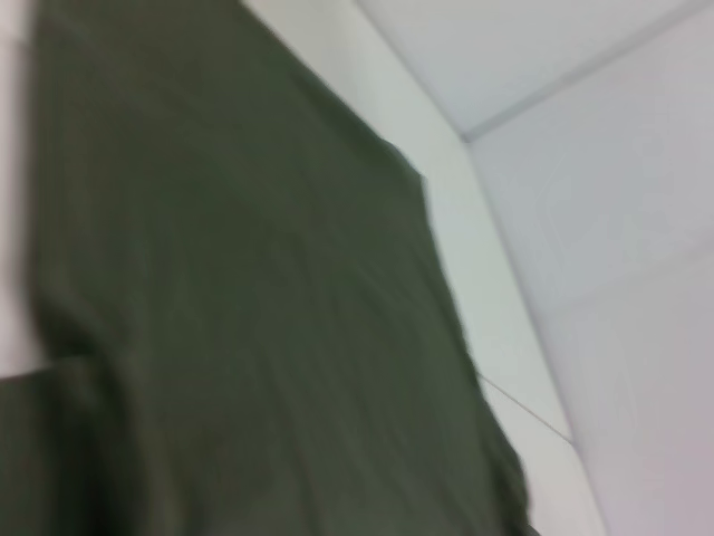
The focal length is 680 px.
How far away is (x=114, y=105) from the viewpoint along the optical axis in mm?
373

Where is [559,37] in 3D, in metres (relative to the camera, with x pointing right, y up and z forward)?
(0.341, 0.382, 1.114)

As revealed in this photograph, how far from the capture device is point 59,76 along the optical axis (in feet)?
1.139

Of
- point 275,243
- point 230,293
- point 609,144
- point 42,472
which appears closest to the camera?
point 42,472

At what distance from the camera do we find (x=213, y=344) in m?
0.352

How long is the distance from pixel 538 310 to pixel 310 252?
26.72 inches

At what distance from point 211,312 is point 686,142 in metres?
0.909

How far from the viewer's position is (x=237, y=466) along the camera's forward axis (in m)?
0.322

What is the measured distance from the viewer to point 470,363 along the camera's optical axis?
696mm

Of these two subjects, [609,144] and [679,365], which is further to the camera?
[609,144]

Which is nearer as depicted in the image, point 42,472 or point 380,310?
point 42,472

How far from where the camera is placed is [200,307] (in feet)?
1.171

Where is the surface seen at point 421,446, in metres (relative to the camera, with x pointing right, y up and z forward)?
(0.054, -0.131, 0.514)

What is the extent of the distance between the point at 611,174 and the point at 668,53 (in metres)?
0.215

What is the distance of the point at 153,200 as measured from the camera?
0.363m

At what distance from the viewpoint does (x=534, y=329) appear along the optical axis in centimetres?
107.3

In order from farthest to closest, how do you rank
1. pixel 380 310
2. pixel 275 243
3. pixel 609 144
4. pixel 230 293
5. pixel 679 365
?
pixel 609 144
pixel 679 365
pixel 380 310
pixel 275 243
pixel 230 293

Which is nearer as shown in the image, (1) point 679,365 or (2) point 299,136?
(2) point 299,136

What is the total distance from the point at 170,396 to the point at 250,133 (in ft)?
0.831

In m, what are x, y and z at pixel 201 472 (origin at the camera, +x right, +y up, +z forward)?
(-0.065, -0.088, 0.299)

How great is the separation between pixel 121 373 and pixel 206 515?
71 millimetres

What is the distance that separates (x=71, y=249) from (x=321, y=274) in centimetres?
22.6

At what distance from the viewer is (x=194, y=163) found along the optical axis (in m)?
0.416
